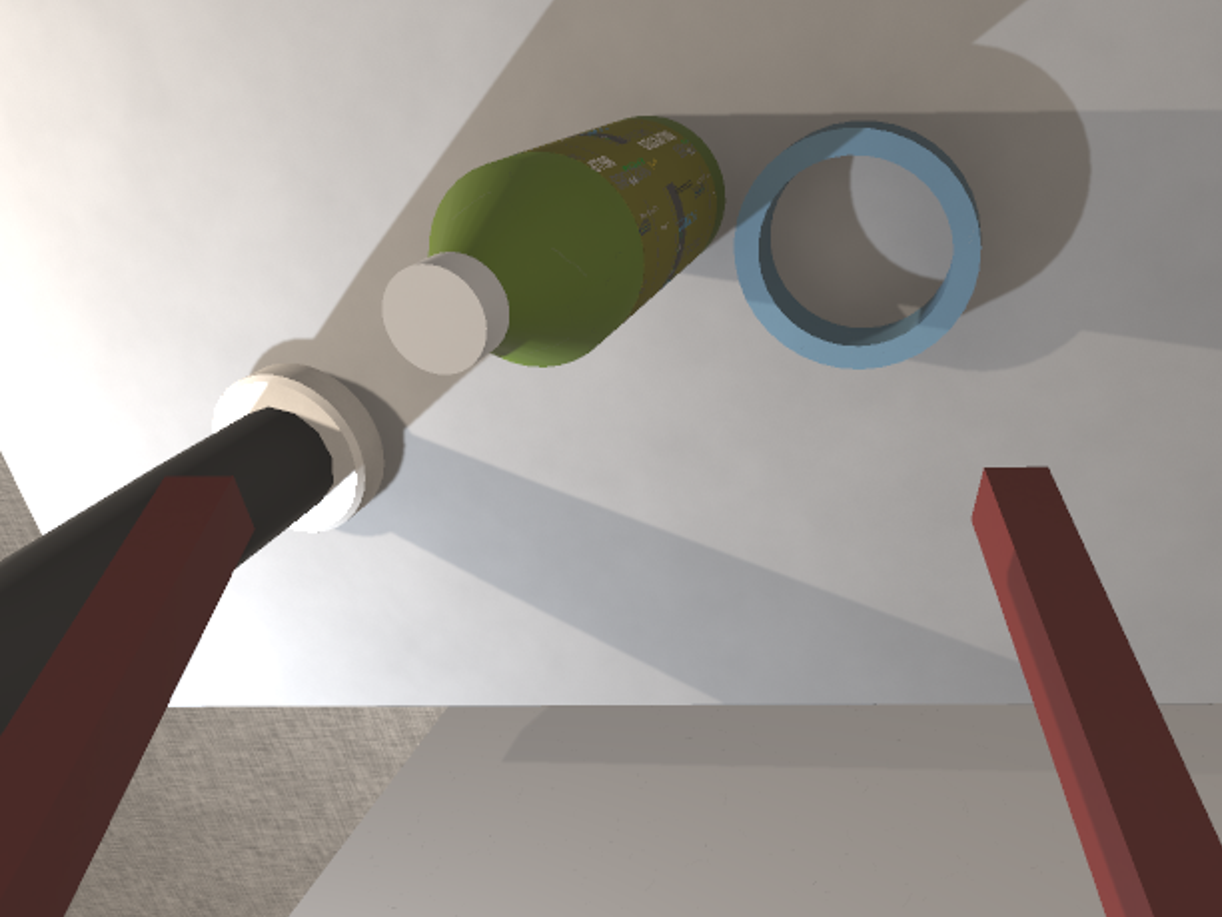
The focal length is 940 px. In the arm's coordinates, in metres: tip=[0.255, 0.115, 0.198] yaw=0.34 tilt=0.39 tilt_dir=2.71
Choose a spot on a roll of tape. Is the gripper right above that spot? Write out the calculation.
Roll of tape: pixel (815, 328)
Going straight down, the gripper lands at: (852, 175)
Error right in the image ~ -0.011 m
Error up in the image ~ -0.061 m
Image right, in the arm's axes = (cos(yaw), sin(yaw)) = (cos(0.34), sin(0.34)) = (0.943, 0.333)
Image up, in the arm's axes = (-sin(yaw), cos(yaw)) = (-0.333, 0.943)
Move = error right * image right + error up * image up = -0.011 * (0.943, 0.333) + (-0.061) * (-0.333, 0.943) = (0.010, -0.061) m
Goal = tip + move = (0.255, 0.115) + (0.010, -0.061) = (0.265, 0.054) m
Length of the move = sqrt(0.010**2 + (-0.061)**2) = 0.062 m
Lined up (within 0.02 m)? 0.062 >= 0.02, so no
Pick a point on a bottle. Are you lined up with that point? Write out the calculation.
Bottle: pixel (556, 246)
Going straight down, the gripper lands at: (852, 175)
Error right in the image ~ -0.067 m
Error up in the image ~ 0.000 m
Image right, in the arm's axes = (cos(yaw), sin(yaw)) = (cos(0.34), sin(0.34)) = (0.943, 0.333)
Image up, in the arm's axes = (-sin(yaw), cos(yaw)) = (-0.333, 0.943)
Move = error right * image right + error up * image up = -0.067 * (0.943, 0.333) + 0.000 * (-0.333, 0.943) = (-0.063, -0.022) m
Goal = tip + move = (0.255, 0.115) + (-0.063, -0.022) = (0.192, 0.093) m
Length of the move = sqrt((-0.063)**2 + (-0.022)**2) = 0.067 m
Lined up (within 0.02 m)? 0.067 >= 0.02, so no
